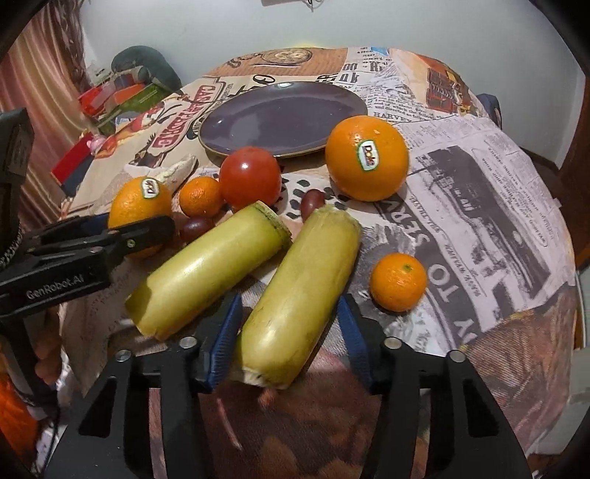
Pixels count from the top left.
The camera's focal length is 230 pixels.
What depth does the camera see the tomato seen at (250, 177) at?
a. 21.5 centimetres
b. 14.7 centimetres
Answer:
b
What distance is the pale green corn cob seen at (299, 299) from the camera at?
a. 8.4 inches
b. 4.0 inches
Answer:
b
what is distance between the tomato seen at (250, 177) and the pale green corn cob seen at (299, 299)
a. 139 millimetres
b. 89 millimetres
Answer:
b
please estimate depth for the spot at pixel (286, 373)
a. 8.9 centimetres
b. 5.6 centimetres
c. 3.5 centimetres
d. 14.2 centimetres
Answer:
a
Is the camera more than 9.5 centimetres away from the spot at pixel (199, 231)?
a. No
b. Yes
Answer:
b
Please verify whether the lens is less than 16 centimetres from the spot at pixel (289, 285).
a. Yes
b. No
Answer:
a
